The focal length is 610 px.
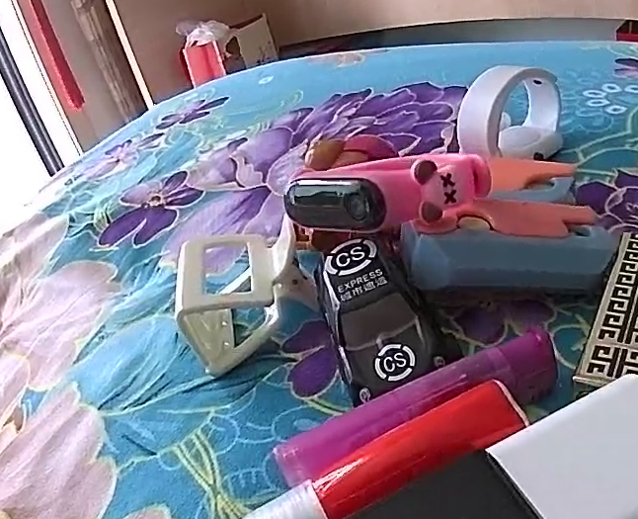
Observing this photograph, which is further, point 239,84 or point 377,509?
point 239,84

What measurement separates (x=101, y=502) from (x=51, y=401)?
2.94 inches

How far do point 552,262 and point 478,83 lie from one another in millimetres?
120

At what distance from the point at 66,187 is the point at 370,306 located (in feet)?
1.250

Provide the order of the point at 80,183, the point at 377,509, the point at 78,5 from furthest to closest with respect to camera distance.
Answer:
1. the point at 78,5
2. the point at 80,183
3. the point at 377,509

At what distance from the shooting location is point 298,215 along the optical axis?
20.5cm

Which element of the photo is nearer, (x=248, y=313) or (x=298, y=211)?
(x=298, y=211)

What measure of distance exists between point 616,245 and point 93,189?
37.6cm

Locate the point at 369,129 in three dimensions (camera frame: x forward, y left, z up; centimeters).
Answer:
(36.7, -2.7, 8.1)

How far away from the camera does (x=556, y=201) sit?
8.59 inches

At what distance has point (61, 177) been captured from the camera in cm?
51.3

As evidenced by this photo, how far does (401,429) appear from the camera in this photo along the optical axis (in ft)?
0.455

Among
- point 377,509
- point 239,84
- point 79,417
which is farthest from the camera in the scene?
point 239,84

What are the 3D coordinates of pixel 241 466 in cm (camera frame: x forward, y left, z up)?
(17.1, 2.4, -5.9)

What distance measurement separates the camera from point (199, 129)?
48.2 cm

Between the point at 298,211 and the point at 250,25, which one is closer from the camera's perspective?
the point at 298,211

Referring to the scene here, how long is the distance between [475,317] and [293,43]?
173.1cm

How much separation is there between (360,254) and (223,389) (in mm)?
66

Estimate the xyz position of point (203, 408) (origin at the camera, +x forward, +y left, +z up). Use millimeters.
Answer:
(200, 40, -48)

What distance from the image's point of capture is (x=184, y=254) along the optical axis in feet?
0.766

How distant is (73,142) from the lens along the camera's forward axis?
154.3 centimetres

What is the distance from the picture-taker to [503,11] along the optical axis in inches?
56.03

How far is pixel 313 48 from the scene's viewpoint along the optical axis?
171.5 cm
